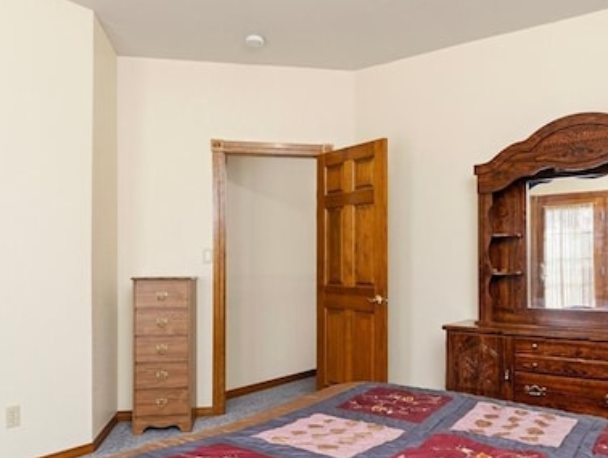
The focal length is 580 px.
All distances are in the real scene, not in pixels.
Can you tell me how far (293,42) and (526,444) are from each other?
314 centimetres

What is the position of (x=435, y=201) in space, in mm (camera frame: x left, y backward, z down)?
(-955, -4142, -195)

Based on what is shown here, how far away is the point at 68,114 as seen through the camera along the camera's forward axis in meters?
3.52

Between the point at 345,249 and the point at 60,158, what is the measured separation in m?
1.98

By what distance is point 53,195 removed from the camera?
341 cm

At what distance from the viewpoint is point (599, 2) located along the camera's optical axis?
335 cm

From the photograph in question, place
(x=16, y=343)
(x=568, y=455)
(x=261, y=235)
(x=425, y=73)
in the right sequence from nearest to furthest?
(x=568, y=455), (x=16, y=343), (x=425, y=73), (x=261, y=235)

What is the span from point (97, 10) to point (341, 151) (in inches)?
71.6

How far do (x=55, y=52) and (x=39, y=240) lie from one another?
109 cm

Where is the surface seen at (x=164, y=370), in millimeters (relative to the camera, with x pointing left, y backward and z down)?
(936, -3919, 962)

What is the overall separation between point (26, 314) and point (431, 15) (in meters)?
2.95

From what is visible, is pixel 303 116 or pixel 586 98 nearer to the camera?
pixel 586 98

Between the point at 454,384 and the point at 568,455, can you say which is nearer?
the point at 568,455

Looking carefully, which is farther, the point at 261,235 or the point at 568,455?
the point at 261,235

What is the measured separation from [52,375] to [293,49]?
8.67ft

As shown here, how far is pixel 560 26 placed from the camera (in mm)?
3614

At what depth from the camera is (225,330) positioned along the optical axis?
469cm

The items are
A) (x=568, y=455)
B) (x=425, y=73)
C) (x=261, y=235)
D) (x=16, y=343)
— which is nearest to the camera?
(x=568, y=455)

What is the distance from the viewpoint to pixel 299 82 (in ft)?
14.9

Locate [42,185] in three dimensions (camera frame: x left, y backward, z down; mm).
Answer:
(1471, -3362, -240)

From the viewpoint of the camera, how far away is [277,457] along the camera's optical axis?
1.57 metres

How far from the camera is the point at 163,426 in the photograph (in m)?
3.95

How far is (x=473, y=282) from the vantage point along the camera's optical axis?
3901mm
